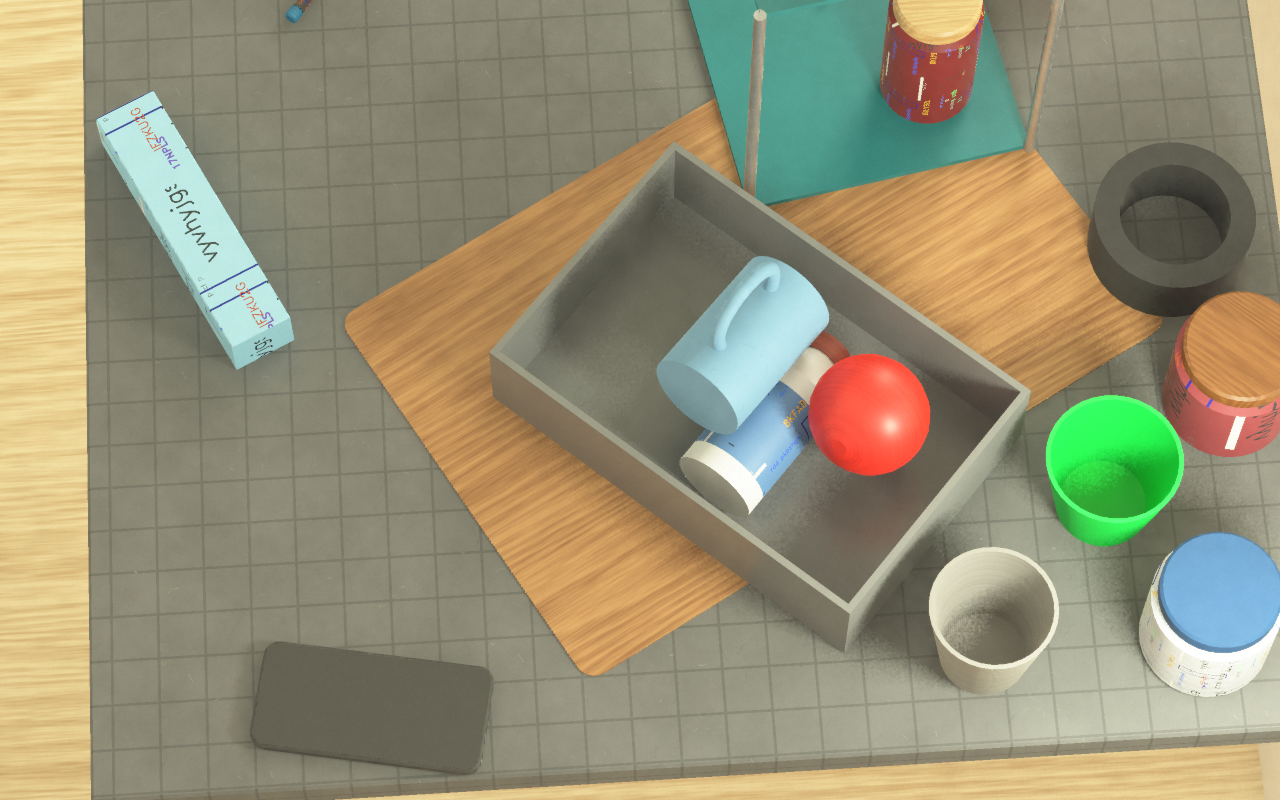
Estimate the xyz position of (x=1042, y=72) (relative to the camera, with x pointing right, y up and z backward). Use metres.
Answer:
(0.271, 0.221, -2.705)

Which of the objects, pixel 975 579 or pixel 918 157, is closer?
pixel 975 579

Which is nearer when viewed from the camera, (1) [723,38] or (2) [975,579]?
(2) [975,579]

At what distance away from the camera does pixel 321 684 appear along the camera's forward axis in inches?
104.37

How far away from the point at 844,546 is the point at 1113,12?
17.95 inches

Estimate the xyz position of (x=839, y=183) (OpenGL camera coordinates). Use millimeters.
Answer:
(139, 151, -2799)

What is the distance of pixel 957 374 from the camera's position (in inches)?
106.64

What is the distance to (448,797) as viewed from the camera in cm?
359.5

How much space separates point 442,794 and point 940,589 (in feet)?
3.549

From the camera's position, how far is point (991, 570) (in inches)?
103.39

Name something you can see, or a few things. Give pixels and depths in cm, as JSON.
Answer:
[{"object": "cup", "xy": [991, 617], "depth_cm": 267.5}]

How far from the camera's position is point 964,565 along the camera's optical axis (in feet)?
8.571

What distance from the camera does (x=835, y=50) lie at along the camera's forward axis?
9.319ft

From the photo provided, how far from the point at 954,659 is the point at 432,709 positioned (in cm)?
34.6

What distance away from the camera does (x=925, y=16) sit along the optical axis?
8.871 ft

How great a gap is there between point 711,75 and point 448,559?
15.94 inches

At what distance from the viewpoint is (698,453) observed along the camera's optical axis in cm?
266.3
